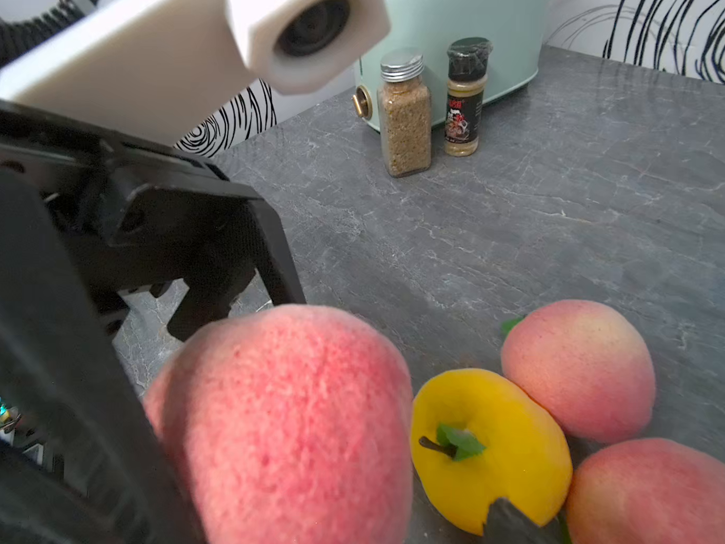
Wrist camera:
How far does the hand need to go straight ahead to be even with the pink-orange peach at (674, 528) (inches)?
0.7 inches.
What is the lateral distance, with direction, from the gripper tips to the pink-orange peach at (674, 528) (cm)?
13.4 centimetres right.
